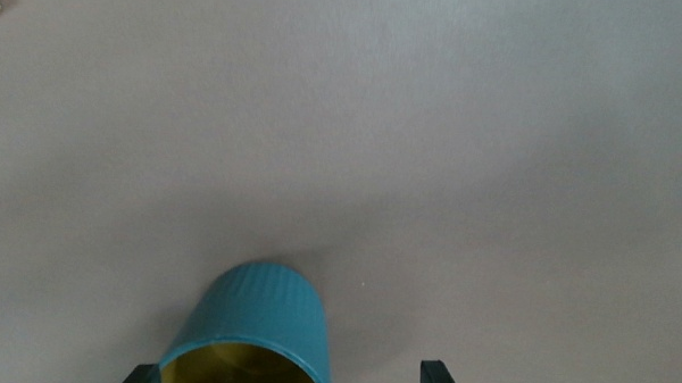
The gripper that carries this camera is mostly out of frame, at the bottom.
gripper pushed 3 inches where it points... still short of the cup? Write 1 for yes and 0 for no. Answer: 1
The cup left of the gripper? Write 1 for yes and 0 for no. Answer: 1
